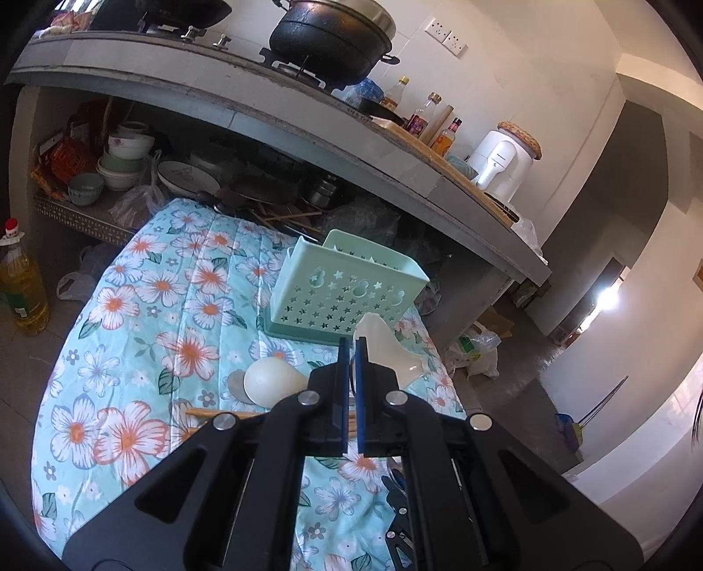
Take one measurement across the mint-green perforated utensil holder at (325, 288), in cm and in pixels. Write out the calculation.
Real size ~ 15.4 cm
Edge pixels: (330, 343), (366, 240)
Size in the image = sqrt((366 - 330)**2 + (343 - 240)**2) = 109 px
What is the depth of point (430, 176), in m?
0.460
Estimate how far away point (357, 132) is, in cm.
38.7
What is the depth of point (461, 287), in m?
0.813
